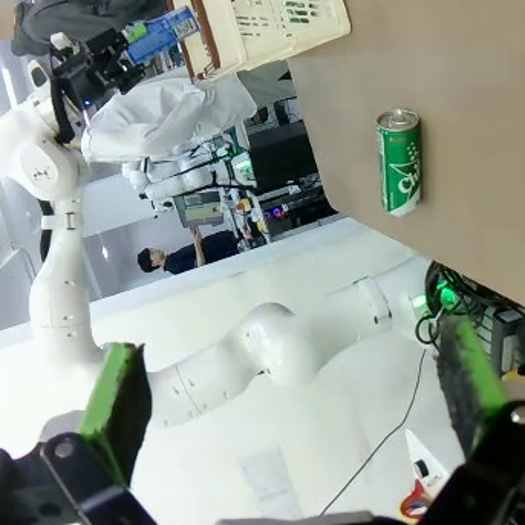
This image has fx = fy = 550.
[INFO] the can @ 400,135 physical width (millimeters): 50
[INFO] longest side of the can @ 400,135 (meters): 0.137
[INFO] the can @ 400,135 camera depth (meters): 0.649
